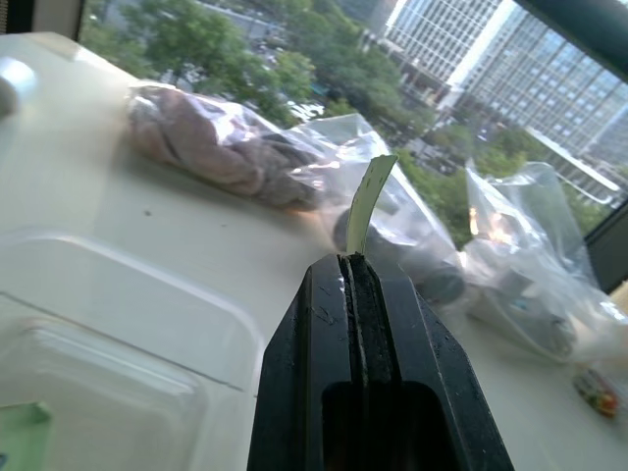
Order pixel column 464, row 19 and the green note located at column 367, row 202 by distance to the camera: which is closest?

green note located at column 367, row 202

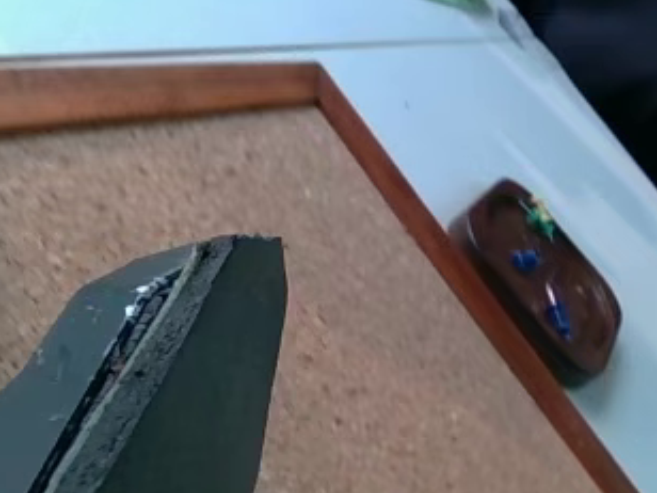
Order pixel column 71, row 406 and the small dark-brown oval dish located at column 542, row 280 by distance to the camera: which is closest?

pixel column 71, row 406

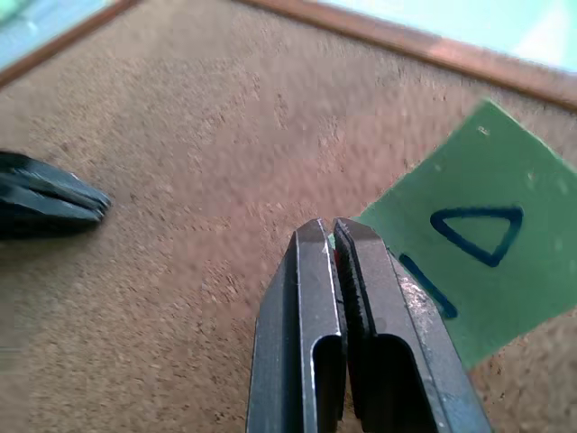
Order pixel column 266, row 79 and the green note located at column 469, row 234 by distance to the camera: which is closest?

green note located at column 469, row 234

